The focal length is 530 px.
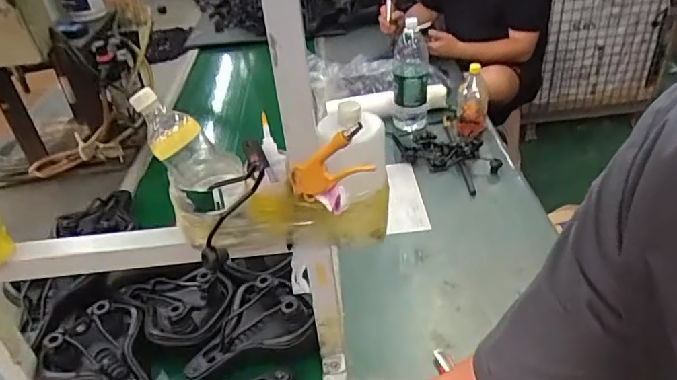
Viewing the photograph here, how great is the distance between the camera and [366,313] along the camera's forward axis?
3.355 ft

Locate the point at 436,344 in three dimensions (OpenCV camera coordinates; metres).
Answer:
(0.180, 0.283, 0.952)

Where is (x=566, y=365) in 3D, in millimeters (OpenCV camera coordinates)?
(151, 117, 340)

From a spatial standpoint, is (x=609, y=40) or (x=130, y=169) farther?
(x=609, y=40)

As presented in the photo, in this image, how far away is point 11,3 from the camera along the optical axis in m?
1.337

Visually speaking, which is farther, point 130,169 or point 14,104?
point 130,169

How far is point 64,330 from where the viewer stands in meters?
0.969

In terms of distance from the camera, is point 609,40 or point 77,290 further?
point 609,40

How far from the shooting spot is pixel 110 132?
1.519m

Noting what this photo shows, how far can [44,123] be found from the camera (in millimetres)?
1894

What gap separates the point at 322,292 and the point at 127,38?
1.199m

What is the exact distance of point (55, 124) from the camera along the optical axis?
6.233 ft

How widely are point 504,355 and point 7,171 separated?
165.1cm

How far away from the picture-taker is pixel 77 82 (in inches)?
62.47

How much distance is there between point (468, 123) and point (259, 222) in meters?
0.963

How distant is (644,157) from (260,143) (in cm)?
57.4

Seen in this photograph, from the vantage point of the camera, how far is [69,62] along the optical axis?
1.505 m

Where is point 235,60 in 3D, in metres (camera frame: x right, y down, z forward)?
(-0.542, -0.685, 2.839)

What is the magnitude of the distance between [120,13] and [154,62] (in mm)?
552

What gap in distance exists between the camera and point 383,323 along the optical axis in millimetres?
1004

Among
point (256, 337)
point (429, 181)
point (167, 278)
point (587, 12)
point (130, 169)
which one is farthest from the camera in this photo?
point (587, 12)

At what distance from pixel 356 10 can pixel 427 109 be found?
1211 millimetres

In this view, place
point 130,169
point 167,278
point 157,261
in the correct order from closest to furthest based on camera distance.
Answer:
point 157,261
point 167,278
point 130,169
